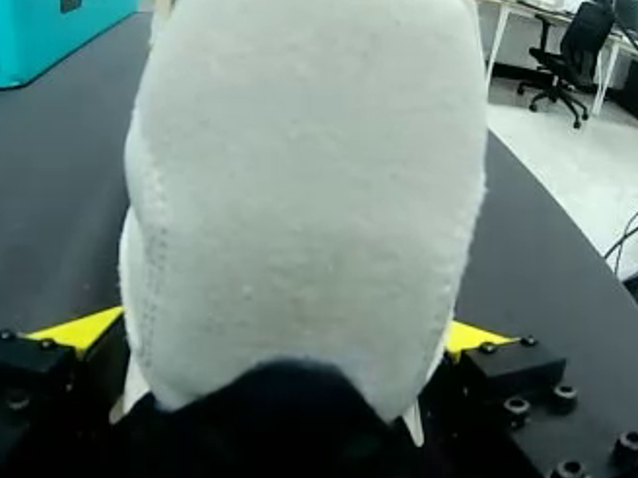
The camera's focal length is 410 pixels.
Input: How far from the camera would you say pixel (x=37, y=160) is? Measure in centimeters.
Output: 19.7 cm
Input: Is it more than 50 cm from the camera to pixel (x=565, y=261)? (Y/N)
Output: N
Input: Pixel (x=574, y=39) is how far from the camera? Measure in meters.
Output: 2.192 m
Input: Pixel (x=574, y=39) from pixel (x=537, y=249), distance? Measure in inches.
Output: 115.1 in
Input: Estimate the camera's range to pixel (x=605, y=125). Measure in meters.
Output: 2.795 m
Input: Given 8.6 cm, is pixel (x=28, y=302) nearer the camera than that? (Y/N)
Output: N
